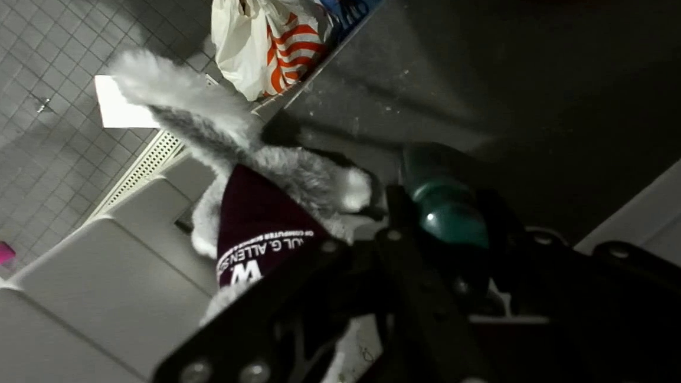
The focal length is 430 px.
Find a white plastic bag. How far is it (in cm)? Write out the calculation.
Position in the image: (272, 25)
Edges: (211, 29), (331, 29)
Size in the image = 331 - 211 = 120 px
Real size: about 27.6 cm
Depth = focal length * real size / size in the image = 430 * 27.6 / 120 = 98.9 cm
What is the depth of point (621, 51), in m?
0.26
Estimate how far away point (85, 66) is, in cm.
110.3
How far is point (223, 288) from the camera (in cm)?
20.0
